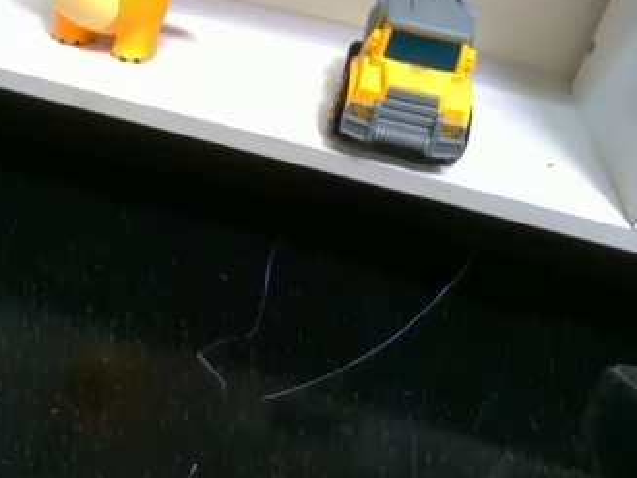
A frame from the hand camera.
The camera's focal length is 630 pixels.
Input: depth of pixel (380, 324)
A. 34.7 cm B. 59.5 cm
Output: A.
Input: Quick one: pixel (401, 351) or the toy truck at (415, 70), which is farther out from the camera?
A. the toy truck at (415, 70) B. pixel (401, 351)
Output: B.
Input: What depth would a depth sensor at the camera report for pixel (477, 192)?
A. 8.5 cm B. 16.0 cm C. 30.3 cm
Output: C.
